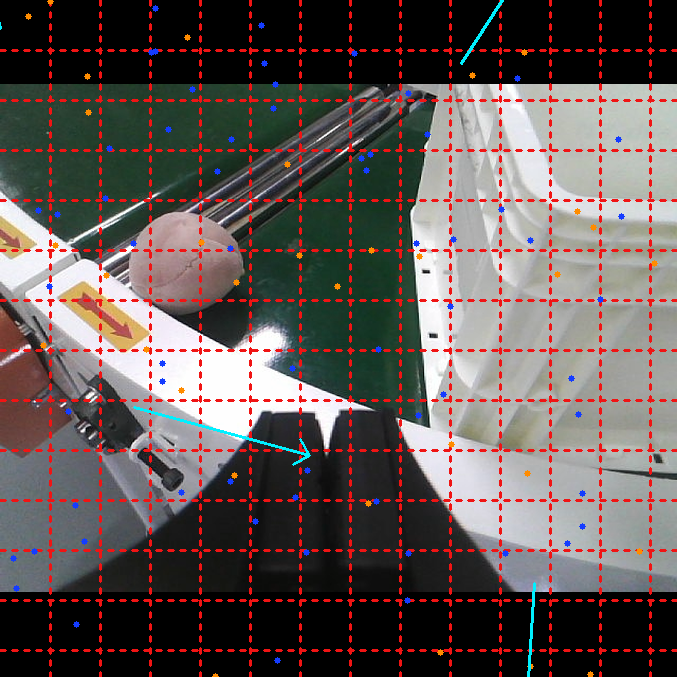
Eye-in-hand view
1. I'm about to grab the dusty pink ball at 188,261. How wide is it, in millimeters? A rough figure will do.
Just about 81mm.
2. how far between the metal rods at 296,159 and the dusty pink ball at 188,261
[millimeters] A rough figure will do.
My estimate is 261mm.
